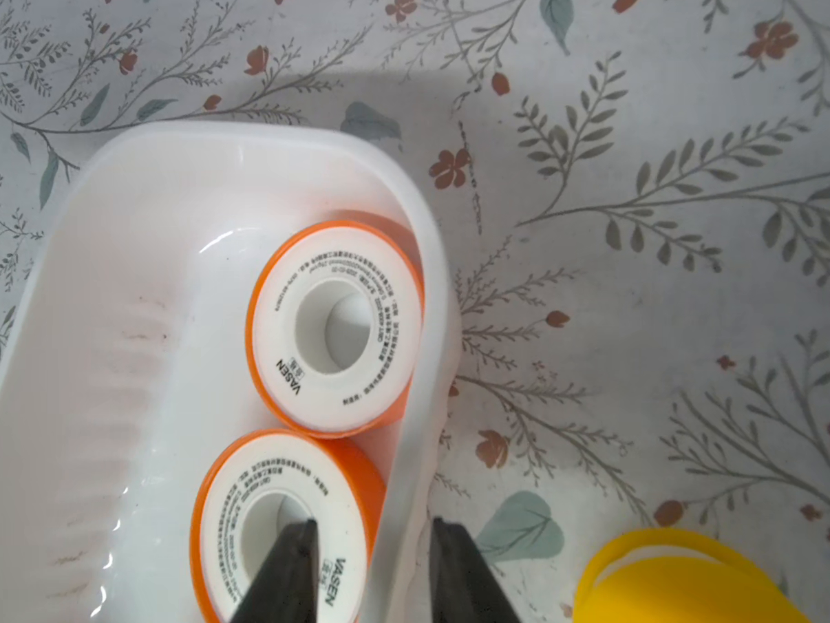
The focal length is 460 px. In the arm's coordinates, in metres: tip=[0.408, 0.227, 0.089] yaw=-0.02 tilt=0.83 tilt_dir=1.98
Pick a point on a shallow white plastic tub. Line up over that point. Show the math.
Shallow white plastic tub: pixel (59, 387)
Going straight down, the gripper lands at: (399, 538)
Error right in the picture ≈ -0.152 m
Error up in the picture ≈ 0.036 m
Picture right, in the arm's axes = (cos(yaw), sin(yaw)) = (cos(-0.02), sin(-0.02)) = (1.000, -0.020)
Picture up, in the arm's axes = (-sin(yaw), cos(yaw)) = (0.020, 1.000)
Move = error right × picture right + error up × picture up = -0.152 × (1.000, -0.020) + 0.036 × (0.020, 1.000) = (-0.151, 0.039) m
Target = tip + move = (0.408, 0.227) + (-0.151, 0.039) = (0.257, 0.266) m
Length of the move = √((-0.151)² + 0.039²) = 0.156 m
Lined up already (within 0.02 m)? 0.156 ≥ 0.02, so no
